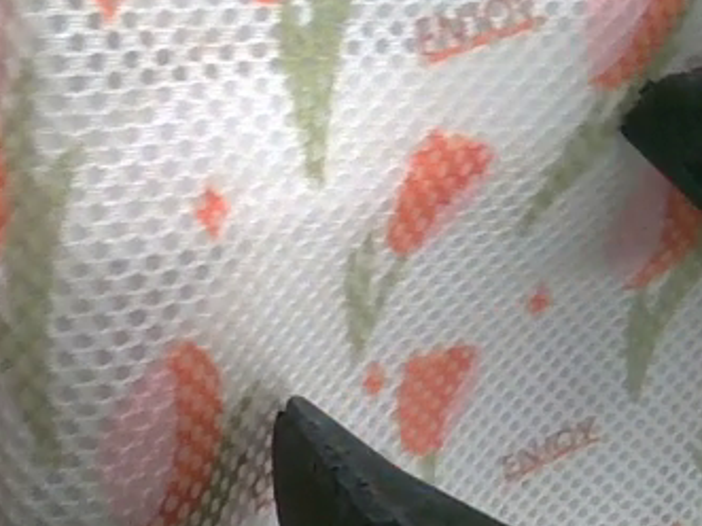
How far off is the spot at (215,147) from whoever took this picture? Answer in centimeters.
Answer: 12.0 centimeters
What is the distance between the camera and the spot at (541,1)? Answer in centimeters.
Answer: 14.8 centimeters
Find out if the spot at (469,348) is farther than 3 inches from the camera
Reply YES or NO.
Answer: YES
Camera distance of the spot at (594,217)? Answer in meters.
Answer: 0.170 meters
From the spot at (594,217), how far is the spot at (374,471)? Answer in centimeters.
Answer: 7.7 centimeters
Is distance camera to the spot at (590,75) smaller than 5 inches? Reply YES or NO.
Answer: NO
